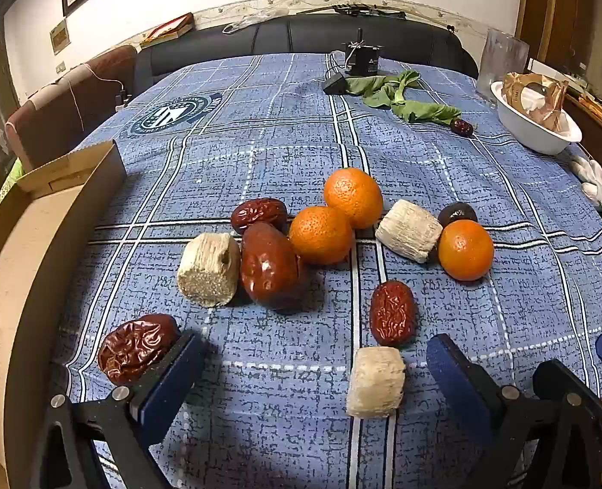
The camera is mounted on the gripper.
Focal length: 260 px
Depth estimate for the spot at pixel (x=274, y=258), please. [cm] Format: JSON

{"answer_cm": 10.9}

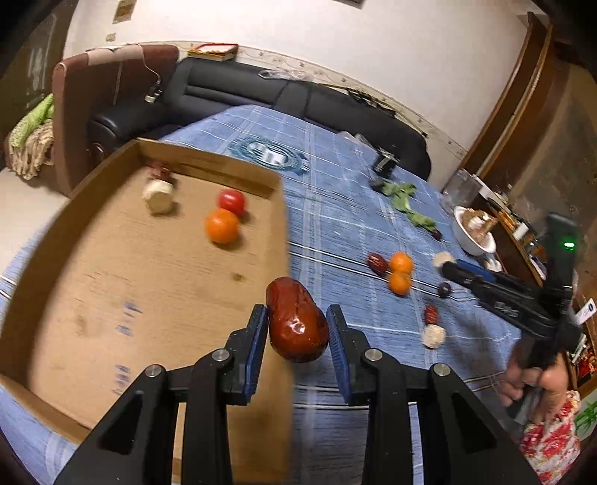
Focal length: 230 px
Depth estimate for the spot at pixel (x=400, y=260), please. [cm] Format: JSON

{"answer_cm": 27.7}

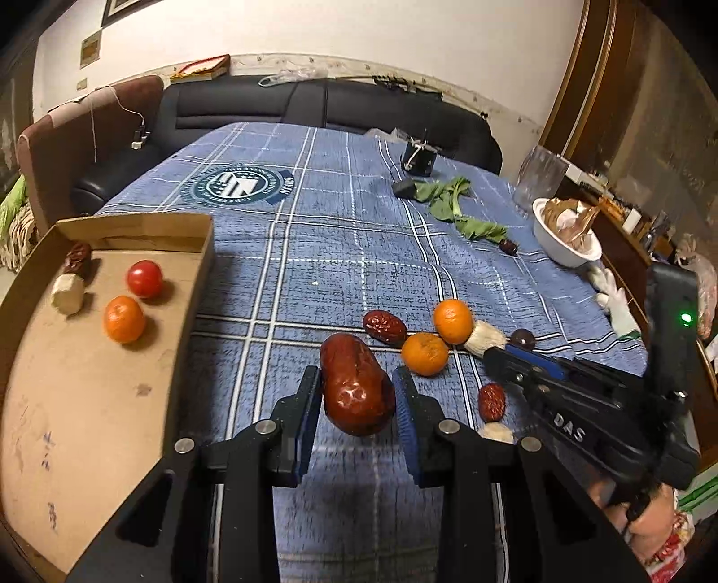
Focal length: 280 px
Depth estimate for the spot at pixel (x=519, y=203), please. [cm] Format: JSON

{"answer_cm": 46.5}

